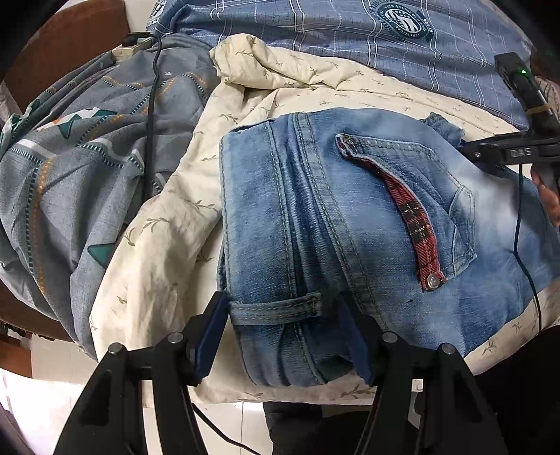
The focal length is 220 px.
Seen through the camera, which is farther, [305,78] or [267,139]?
[305,78]

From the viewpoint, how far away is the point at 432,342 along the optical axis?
9.1 centimetres

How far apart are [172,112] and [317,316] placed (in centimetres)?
24.6

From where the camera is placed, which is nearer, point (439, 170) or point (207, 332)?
point (207, 332)

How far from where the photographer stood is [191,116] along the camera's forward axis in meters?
0.206

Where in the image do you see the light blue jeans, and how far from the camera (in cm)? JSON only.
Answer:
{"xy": [350, 224], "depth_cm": 11.3}

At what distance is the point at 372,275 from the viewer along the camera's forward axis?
0.105 m

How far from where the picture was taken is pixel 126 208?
0.129 metres

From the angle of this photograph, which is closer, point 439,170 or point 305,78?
point 439,170

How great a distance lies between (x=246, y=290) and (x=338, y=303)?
0.153 feet

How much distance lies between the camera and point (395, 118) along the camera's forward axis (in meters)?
0.152

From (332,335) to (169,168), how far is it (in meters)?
0.190

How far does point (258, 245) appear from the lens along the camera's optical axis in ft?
0.373

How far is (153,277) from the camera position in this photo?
0.334ft

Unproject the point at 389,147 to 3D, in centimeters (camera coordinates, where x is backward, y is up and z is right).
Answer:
(-13.6, 7.0, 8.3)

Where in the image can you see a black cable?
(151, 116)

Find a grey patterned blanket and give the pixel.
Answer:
(70,182)

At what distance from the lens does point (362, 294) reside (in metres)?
0.104

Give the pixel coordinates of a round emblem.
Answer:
[402,25]

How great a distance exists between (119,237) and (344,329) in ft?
0.520

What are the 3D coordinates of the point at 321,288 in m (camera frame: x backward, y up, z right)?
(-0.106, -0.024, 0.021)

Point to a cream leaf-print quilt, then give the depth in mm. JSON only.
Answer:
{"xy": [168, 245], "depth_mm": 115}
